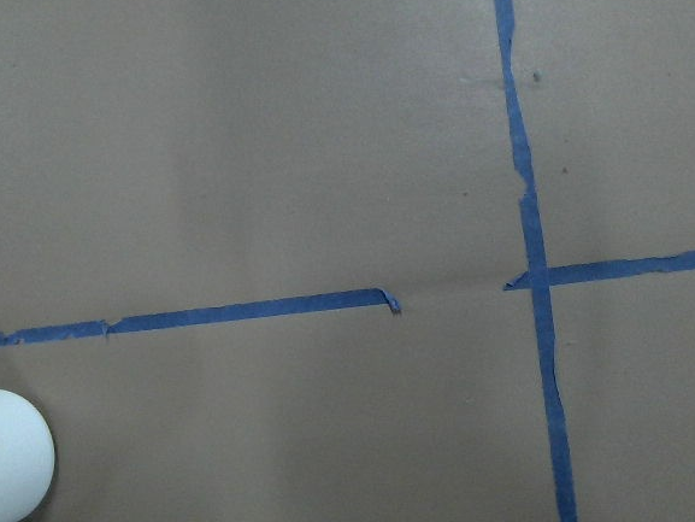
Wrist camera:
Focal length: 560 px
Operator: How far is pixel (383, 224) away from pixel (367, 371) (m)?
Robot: Somewhere around 0.087 m.
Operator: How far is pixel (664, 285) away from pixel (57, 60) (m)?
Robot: Somewhere around 0.403 m.
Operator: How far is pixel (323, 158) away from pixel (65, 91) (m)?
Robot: Somewhere around 0.186 m.
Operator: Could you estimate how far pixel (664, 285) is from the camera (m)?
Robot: 0.301 m or so.
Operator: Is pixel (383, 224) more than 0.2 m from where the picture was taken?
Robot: Yes.
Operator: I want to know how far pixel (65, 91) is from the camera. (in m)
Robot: Approximately 0.374 m.
